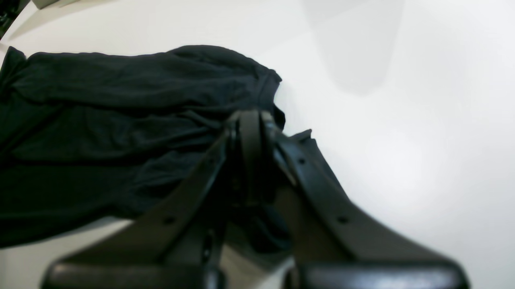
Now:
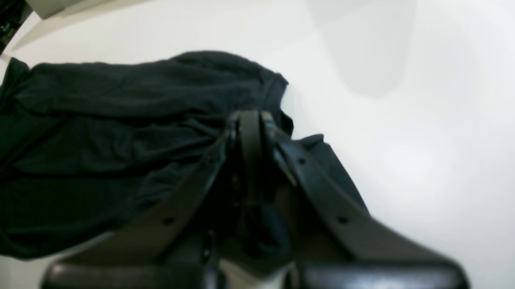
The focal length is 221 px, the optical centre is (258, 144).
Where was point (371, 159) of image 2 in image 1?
[355, 151]
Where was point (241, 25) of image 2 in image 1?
[238, 21]
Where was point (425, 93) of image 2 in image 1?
[409, 92]
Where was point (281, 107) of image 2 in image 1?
[274, 102]
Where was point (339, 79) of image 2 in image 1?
[329, 76]
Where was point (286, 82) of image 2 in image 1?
[280, 79]
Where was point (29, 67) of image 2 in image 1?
[26, 56]
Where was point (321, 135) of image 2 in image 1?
[310, 131]
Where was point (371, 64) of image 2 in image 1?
[361, 63]
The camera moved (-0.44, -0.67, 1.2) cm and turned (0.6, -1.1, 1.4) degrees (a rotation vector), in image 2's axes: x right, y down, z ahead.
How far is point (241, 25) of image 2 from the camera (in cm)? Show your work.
Match in image 1: (238, 21)
Lens distortion: small
Without the rotation = (238, 21) rotated by (-0.6, 1.1, -1.4) degrees = (239, 25)
Parallax in x = 239 − 241 = -2 px, too small to triangulate
Depth by eye ≈ 38.2 cm
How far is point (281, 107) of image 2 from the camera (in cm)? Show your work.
Match in image 1: (274, 102)
Lens distortion: small
Without the rotation = (274, 102) rotated by (-0.6, 1.1, -1.4) degrees = (277, 104)
Parallax in x = 277 − 281 = -4 px, too small to triangulate
Depth by eye ≈ 26.0 cm
